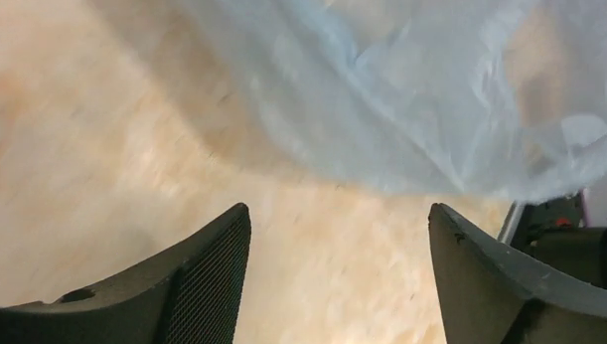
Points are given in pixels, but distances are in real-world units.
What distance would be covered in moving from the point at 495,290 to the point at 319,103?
179mm

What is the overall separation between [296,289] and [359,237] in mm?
51

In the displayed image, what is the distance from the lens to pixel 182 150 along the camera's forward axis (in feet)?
0.673

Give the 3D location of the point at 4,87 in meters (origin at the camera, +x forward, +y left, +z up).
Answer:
(0.171, 0.113, 0.032)

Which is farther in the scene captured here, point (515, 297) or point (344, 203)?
point (344, 203)

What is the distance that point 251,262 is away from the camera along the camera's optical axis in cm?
21.6

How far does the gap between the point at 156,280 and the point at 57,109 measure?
0.128 m

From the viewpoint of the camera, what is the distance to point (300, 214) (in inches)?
9.28

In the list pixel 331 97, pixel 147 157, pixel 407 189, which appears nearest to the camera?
pixel 147 157

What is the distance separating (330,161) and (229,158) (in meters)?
0.062

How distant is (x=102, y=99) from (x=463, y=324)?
0.545 ft

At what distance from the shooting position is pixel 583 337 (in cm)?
5.2

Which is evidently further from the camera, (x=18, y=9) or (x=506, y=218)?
(x=506, y=218)

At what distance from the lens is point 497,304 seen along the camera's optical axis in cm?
8.1

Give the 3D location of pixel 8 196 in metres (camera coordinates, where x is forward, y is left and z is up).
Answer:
(0.168, 0.109, -0.009)

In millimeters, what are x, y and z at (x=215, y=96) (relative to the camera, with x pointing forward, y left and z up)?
(218, 44, 38)

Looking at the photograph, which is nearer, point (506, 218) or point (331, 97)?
point (331, 97)

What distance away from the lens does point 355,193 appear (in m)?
0.258

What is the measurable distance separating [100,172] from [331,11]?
0.524ft

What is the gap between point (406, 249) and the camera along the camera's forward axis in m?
0.276

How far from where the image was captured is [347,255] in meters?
0.249

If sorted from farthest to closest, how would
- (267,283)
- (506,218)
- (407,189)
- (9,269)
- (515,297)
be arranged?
(506,218), (407,189), (267,283), (9,269), (515,297)

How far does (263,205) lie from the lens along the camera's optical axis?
0.736 feet
